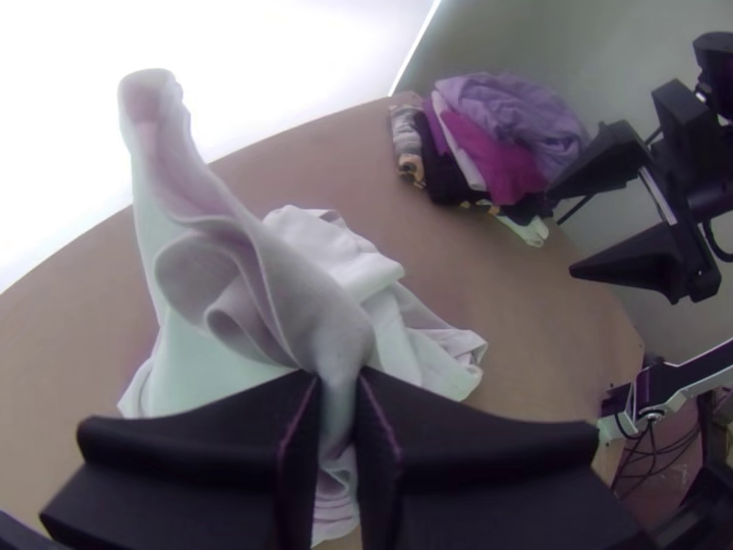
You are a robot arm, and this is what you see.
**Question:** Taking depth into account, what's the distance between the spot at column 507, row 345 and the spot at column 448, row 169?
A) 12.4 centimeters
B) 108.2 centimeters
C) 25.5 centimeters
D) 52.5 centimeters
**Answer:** C

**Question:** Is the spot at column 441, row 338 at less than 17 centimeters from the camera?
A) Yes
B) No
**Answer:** B

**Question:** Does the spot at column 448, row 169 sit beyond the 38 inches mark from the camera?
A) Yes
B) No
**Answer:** B

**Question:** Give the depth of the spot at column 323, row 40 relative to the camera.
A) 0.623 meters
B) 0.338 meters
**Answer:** A

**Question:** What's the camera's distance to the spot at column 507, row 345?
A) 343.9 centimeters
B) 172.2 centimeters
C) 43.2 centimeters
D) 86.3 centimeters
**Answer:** C

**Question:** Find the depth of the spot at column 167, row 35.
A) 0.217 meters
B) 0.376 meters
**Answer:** B

